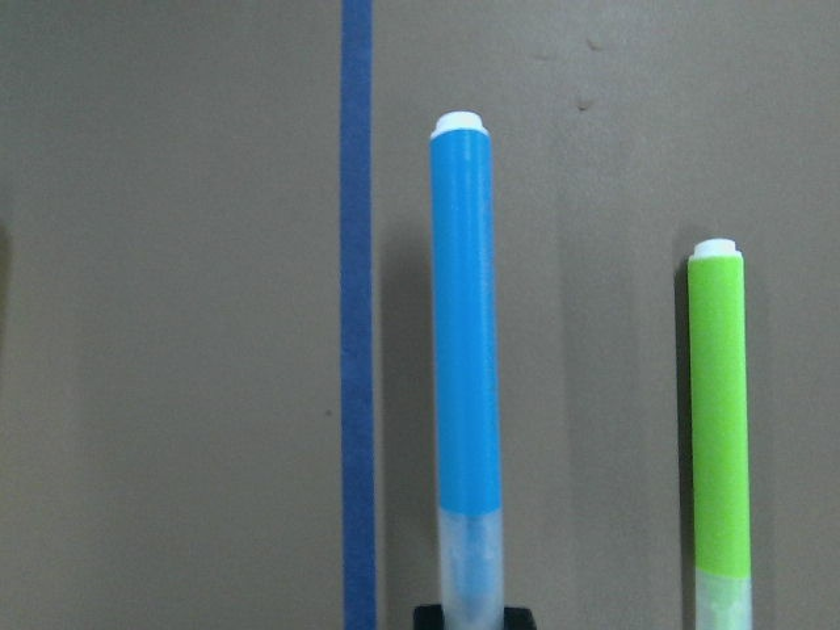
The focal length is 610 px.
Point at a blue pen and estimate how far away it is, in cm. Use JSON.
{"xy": [462, 163], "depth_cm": 14.6}
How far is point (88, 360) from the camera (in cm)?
19.0
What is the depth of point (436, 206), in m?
0.15
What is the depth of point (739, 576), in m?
0.17
